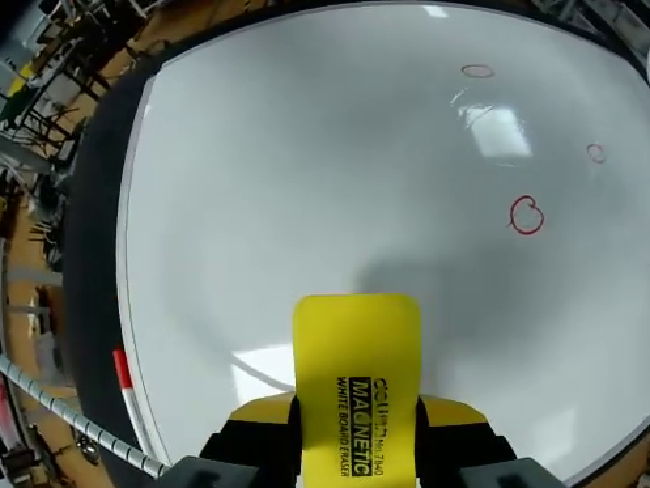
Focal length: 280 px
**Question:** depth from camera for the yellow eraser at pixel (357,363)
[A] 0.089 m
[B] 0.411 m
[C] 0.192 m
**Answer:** A

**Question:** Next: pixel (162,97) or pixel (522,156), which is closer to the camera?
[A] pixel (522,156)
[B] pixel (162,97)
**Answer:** A

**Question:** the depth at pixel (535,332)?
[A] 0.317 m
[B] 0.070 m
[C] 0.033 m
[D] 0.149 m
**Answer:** D

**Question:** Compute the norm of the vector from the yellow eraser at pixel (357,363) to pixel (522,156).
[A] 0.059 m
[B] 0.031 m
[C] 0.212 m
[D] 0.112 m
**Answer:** C

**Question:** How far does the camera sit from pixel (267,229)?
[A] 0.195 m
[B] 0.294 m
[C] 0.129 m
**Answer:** A

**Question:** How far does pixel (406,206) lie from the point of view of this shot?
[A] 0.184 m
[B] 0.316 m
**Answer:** A

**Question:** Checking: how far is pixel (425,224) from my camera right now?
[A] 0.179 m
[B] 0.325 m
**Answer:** A

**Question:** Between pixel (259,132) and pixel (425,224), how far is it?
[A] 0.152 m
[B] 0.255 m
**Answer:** A

